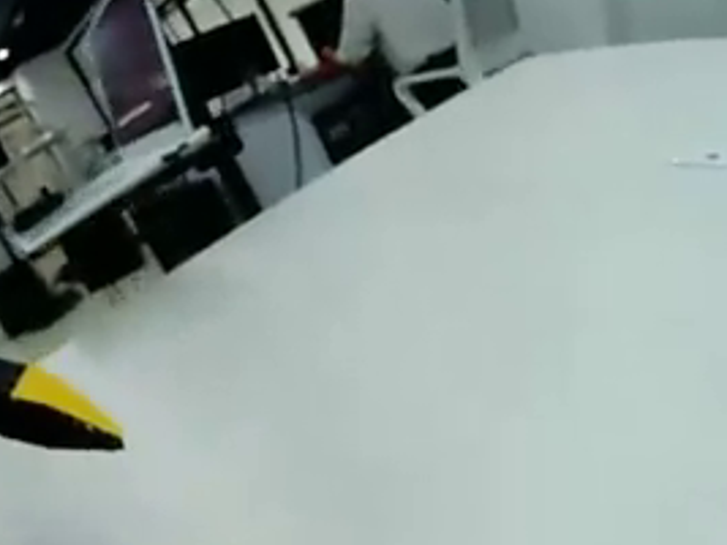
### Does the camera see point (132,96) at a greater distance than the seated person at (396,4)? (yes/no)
No.

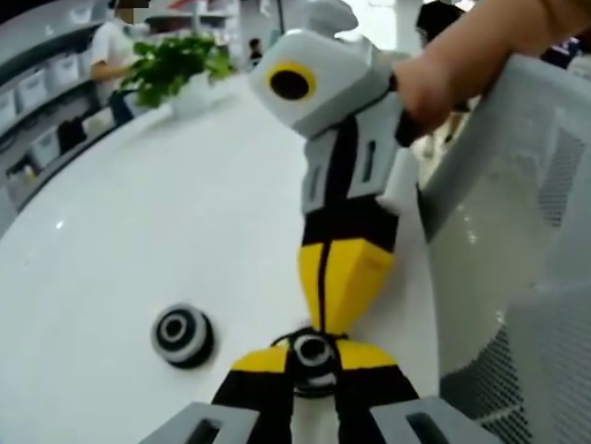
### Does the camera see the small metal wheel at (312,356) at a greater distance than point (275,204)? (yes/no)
No.

